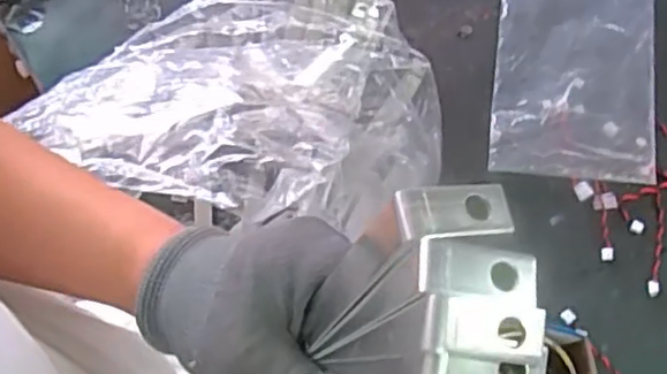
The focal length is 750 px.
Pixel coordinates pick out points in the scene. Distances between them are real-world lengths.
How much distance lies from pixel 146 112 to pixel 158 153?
0.153ft

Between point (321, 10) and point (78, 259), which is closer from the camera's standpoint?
point (78, 259)

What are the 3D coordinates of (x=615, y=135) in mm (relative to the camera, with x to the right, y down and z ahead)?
(261, -48, 676)

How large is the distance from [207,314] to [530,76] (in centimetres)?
49.9

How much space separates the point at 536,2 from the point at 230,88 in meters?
0.345

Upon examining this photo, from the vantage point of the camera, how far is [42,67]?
30.67 inches

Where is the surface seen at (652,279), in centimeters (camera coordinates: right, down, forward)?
(28.2, 8.2, 64.0)

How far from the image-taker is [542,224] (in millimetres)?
668

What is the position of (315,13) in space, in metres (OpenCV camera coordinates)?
(-0.016, -0.161, 0.710)

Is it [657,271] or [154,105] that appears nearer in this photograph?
[154,105]

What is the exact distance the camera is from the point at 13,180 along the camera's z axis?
352 millimetres

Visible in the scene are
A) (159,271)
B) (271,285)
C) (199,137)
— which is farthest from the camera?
(199,137)

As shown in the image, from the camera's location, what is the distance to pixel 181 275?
0.312m

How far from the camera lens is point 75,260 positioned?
1.123 feet

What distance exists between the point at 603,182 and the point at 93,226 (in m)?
0.475

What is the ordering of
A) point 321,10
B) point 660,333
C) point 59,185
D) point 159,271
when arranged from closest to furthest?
point 159,271, point 59,185, point 660,333, point 321,10

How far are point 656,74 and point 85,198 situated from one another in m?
0.563

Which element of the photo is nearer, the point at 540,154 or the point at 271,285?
the point at 271,285

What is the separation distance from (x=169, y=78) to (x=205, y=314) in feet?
1.027

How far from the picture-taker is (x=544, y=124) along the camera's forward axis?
2.256 ft

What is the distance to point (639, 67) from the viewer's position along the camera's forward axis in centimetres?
70.5

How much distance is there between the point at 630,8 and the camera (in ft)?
2.382

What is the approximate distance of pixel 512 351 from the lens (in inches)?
7.64
